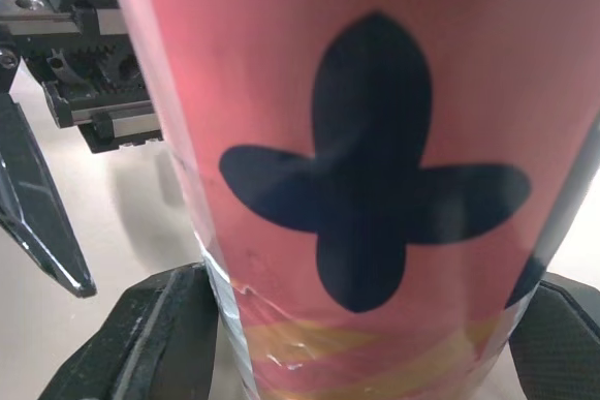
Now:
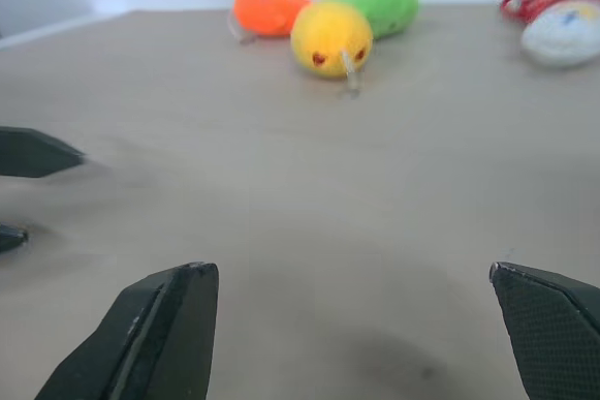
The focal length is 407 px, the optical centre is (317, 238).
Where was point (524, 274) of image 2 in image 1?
on the gripper
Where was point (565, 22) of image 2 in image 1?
out of view
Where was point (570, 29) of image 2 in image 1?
out of view
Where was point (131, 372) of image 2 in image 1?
on the gripper
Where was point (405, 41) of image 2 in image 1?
out of view
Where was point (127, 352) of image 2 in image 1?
on the gripper
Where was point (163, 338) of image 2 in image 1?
on the gripper
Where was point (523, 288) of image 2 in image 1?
on the gripper
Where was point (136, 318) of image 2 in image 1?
on the gripper
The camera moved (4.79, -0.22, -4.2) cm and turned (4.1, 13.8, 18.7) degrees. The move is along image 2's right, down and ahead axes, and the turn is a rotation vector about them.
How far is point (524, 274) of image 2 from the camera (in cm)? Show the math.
Same point in image 1: it moves with the camera, so can't triangulate
Estimated depth ≈ 8.8 cm
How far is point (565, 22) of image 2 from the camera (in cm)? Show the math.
Same point in image 1: out of view, so can't triangulate
Estimated depth ≈ 27.2 cm
